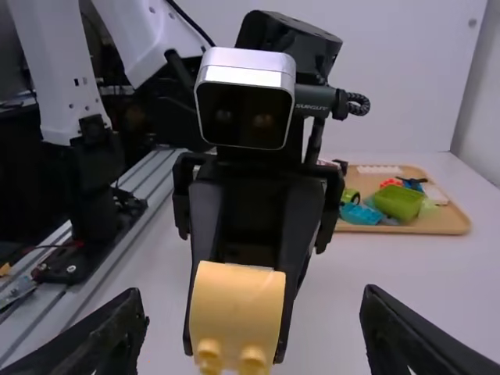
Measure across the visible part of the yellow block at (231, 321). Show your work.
Actual span: about 3.1 cm
Edges: (190, 316), (280, 327)
Apparent span = sqrt((280 - 190)^2 + (327 - 316)^2) = 91 px
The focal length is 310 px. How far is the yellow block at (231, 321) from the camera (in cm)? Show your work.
Depth = focal length * actual span / apparent span = 310 * 3.1 / 91 = 10.6 cm
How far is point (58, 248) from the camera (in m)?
0.421
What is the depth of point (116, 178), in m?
0.418
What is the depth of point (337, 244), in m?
0.475
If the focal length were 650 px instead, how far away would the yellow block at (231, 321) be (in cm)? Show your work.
Depth = focal length * actual span / apparent span = 650 * 3.1 / 91 = 22.1 cm
